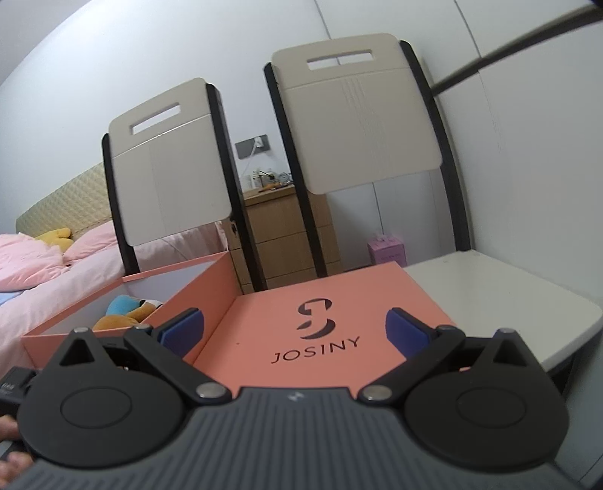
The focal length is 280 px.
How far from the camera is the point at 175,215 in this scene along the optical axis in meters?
0.581

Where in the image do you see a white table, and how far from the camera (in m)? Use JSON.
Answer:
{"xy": [490, 298], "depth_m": 0.319}

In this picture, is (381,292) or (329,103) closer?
(381,292)

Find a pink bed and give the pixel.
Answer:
[45,264]

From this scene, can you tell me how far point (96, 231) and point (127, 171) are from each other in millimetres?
688

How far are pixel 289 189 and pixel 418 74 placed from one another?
2.004ft

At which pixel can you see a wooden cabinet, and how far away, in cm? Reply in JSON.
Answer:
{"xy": [286, 234], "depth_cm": 104.1}

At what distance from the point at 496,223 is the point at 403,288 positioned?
0.245m

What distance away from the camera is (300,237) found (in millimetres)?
1046

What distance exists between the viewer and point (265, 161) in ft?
4.564

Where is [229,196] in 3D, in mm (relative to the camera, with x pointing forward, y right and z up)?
(559, -130, 97)

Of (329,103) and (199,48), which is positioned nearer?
(329,103)

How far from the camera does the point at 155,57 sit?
1.268 meters

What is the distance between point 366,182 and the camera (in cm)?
53.1

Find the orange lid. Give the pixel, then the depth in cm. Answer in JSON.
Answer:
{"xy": [320, 302], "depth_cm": 40.7}

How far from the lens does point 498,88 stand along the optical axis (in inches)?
11.85

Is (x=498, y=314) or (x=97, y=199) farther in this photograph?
(x=97, y=199)

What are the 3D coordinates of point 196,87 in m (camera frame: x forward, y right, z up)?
(0.539, -0.220, 0.353)

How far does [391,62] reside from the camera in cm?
49.5

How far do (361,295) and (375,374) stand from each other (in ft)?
0.578

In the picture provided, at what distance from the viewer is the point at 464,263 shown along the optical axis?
1.512 feet

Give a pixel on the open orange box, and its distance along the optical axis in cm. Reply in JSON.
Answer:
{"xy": [196, 287], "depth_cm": 38.4}
